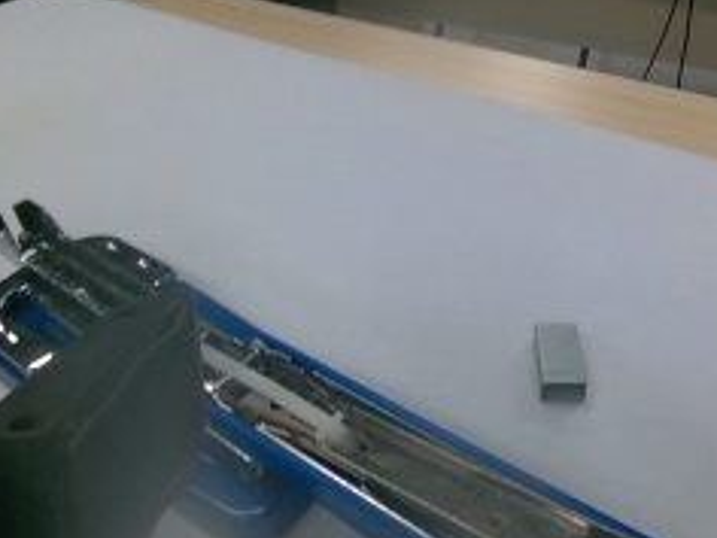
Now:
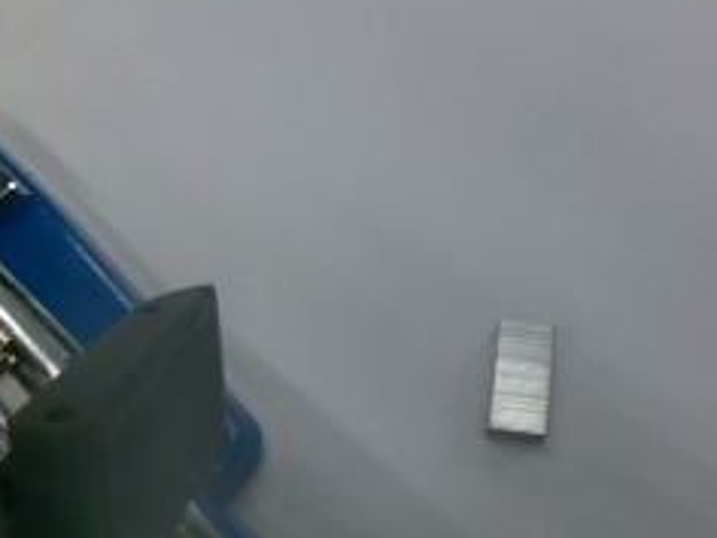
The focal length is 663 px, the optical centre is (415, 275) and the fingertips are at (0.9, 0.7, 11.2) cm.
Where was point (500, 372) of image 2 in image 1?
[541, 350]
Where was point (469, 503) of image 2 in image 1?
[537, 441]
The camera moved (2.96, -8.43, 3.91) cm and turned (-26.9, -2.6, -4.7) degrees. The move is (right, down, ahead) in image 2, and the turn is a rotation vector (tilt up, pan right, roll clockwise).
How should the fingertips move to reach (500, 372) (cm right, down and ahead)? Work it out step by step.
In image 1: (541, 350)
Lens distortion: small
Without the rotation = (541, 350) rotated by (26.9, 2.6, 4.7) degrees = (588, 40)
Disparity in y = 40 − 372 = -332 px
Pixels from centre = 40 − 275 = -235 px
Depth = (focal length × move down − pixels from centre × move ahead) ÷ disparity = (663 × (-8.43) − (-235) × 3.91) ÷ (-332) = (-5589.09 − (-918.85)) ÷ (-332) = -4670.24 ÷ (-332) = 14.1 cm
Right of the camera = (x − centre x) × depth ÷ focal length = (500 − 415) × 14.1 ÷ 663 = 1.8 cm
Down from the camera = (y − centre y) × depth ÷ focal length = (372 − 275) × 14.1 ÷ 663 = 2.1 cm
From the fingertips = (right, down, depth) − fingertips = (1.8, 2.1, 14.1) − (0.9, 0.7, 11.2) = (0.9, 1.4, 2.9) cm
Between the fingers? no
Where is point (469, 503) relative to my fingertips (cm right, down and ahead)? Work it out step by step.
In image 1: (537, 441)
Lens distortion: small
Without the rotation = (537, 441) rotated by (26.9, 2.6, 4.7) degrees = (567, 135)
Disparity in y = 135 − 503 = -368 px
Pixels from centre = 135 − 275 = -140 px
Depth = (focal length × move down − pixels from centre × move ahead) ÷ disparity = (663 × (-8.43) − (-140) × 3.91) ÷ (-368) = (-5589.09 − (-547.4)) ÷ (-368) = -5041.69 ÷ (-368) = 13.7 cm
Right of the camera = (x − centre x) × depth ÷ focal length = (469 − 415) × 13.7 ÷ 663 = 1.1 cm
Down from the camera = (y − centre y) × depth ÷ focal length = (503 − 275) × 13.7 ÷ 663 = 4.7 cm
From the fingertips = (right, down, depth) − fingertips = (1.1, 4.7, 13.7) − (0.9, 0.7, 11.2) = (0.2, 4.0, 2.5) cm
Between the fingers? no
